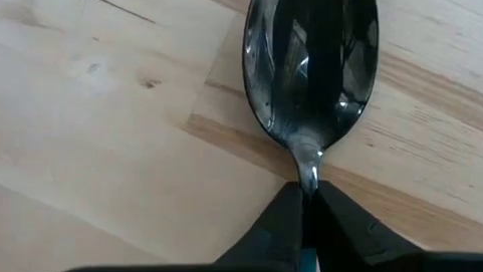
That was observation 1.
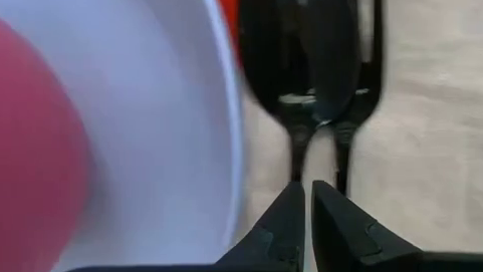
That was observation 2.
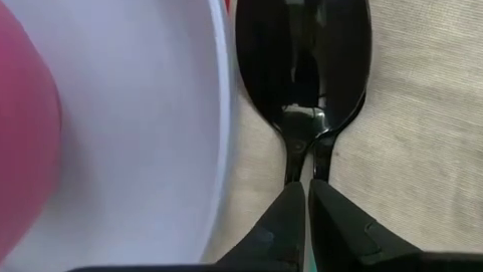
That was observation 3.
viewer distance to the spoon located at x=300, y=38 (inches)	4.1
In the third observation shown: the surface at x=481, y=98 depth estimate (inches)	3.5
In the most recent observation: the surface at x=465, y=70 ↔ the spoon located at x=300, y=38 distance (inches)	2.0
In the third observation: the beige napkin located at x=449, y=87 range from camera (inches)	3.6
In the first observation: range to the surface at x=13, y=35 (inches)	4.4
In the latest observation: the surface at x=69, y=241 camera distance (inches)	6.5
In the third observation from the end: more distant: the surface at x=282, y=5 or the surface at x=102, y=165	surface at x=102, y=165
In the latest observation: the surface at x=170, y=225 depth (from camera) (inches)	5.4
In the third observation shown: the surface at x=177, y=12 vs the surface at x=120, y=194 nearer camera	surface at x=177, y=12
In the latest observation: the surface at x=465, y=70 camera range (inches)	3.5
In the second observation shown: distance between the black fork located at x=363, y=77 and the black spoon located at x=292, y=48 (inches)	1.1
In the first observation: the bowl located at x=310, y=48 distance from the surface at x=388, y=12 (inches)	1.3
